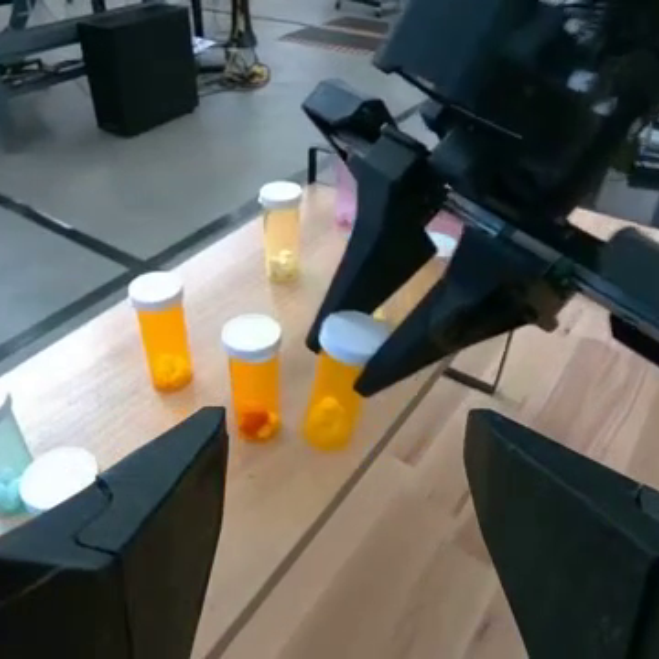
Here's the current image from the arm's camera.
**Considering only width, is the white cap @ (253, 332) too wide to pass between fingers opened to 10mm?
a. No b. Yes**
b

**Is the 40mm opening of the gripper wide enough for the bottle @ (156, 290)?
a. No b. Yes**
b

**Express, in the camera's frame, the shift needed to bring the bottle @ (156, 290) to the location of the white cap @ (253, 332): left/right, up/down, forward/back.
a. right by 49mm, then down by 20mm, then back by 26mm b. right by 49mm, then up by 20mm, then back by 26mm c. left by 49mm, then up by 20mm, then back by 26mm d. left by 49mm, then down by 20mm, then back by 26mm**
a

